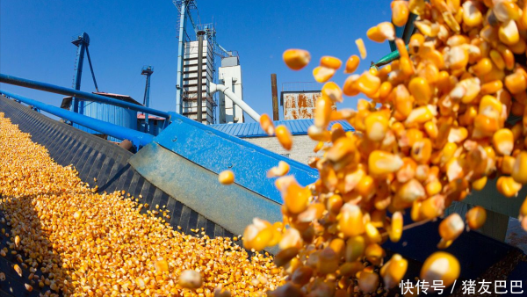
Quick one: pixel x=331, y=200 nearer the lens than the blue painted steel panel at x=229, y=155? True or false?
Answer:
true
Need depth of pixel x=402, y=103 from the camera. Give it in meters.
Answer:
Close to 2.63 m.
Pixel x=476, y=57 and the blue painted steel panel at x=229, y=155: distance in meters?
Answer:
2.20 m or so.
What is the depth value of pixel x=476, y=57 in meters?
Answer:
Estimated at 2.65 m.
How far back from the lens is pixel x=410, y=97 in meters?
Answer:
Around 2.64 m.
